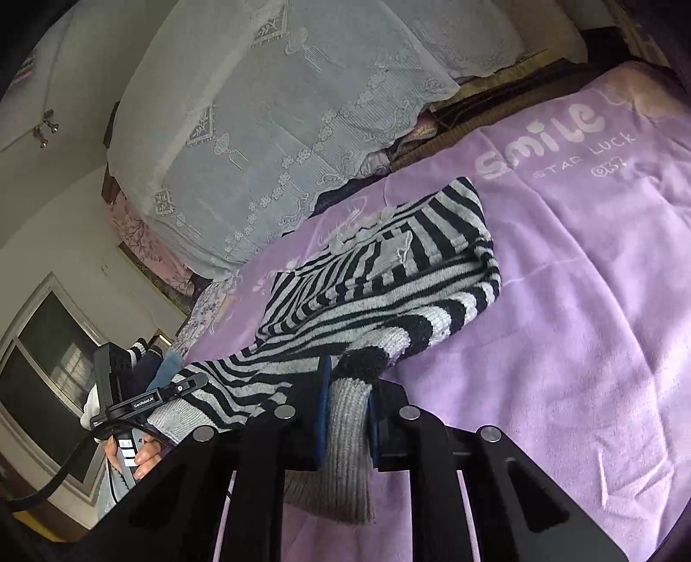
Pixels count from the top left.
what depth is the point at column 397, row 467 at
Report lengths in cm. Answer: 6.5 cm
what depth is the point at column 238, row 295 at
Report lengths in cm. Answer: 77.2 cm
what depth is the point at column 573, row 282 at
Report lengths in cm. Answer: 14.1 cm
what depth is the point at column 187, row 170 at
Report lengths in cm. Answer: 83.1 cm
what depth is the point at column 226, row 170 at
Report lengths in cm. Answer: 81.8 cm
what depth is the point at column 274, row 438 at
Report lengths in cm. Answer: 6.6 cm
What's the z-distance of the point at column 290, row 218 from the camera, in cm? Answer: 90.6 cm
how far is it the point at column 226, row 170 to the point at column 573, row 282
Report lengths in cm. Answer: 100.4 cm
